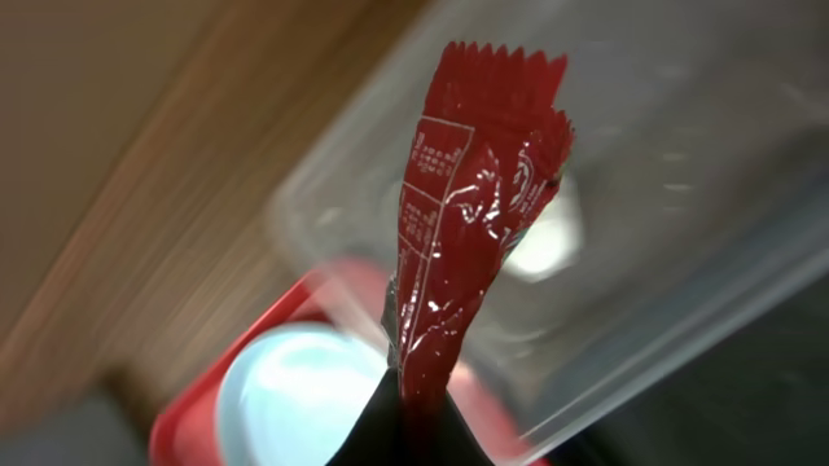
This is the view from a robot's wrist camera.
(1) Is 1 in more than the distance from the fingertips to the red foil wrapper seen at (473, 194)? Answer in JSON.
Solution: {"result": false}
